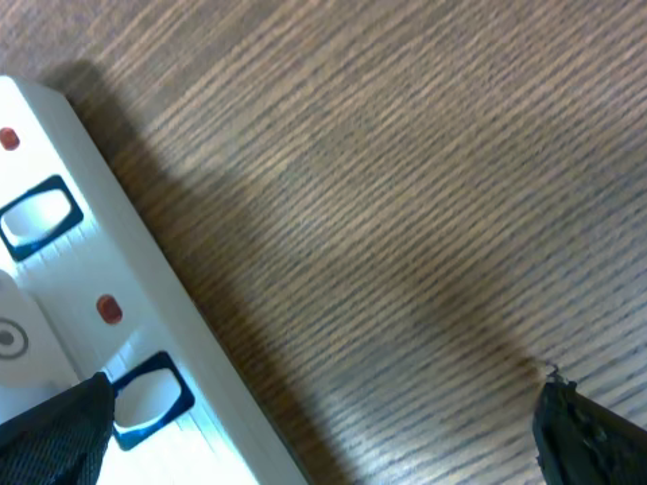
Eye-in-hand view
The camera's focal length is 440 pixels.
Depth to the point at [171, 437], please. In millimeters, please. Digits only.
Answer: 102
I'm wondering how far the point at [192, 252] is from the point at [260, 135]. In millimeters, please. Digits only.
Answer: 38
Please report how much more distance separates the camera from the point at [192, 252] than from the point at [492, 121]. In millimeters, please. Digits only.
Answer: 24
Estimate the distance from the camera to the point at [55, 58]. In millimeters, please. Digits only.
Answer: 135
